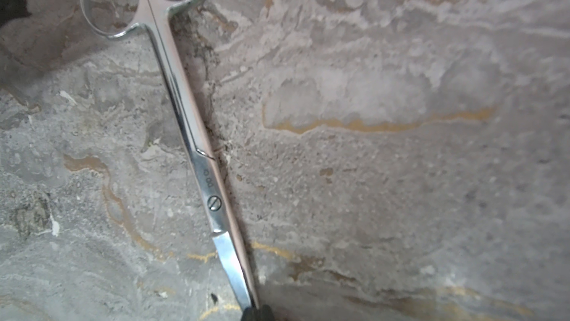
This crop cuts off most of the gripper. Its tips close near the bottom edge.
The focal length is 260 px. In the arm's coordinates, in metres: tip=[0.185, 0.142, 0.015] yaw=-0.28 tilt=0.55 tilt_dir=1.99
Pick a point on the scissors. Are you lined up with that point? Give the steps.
Scissors: pixel (155, 10)
Going straight down, the gripper lands at: (259, 311)
Error right in the picture ~ -0.042 m
Error up in the picture ~ 0.113 m
Picture right, in the arm's axes = (cos(yaw), sin(yaw)) = (cos(-0.28), sin(-0.28)) = (0.961, -0.276)
Picture up, in the arm's axes = (-sin(yaw), cos(yaw)) = (0.276, 0.961)
Move = error right * picture right + error up * picture up = -0.042 * (0.961, -0.276) + 0.113 * (0.276, 0.961) = (-0.009, 0.120) m
Target = tip + move = (0.185, 0.142) + (-0.009, 0.120) = (0.176, 0.262) m
Length of the move = sqrt((-0.009)**2 + 0.120**2) = 0.120 m
Lined up (within 0.02 m)? 0.120 >= 0.02, so no
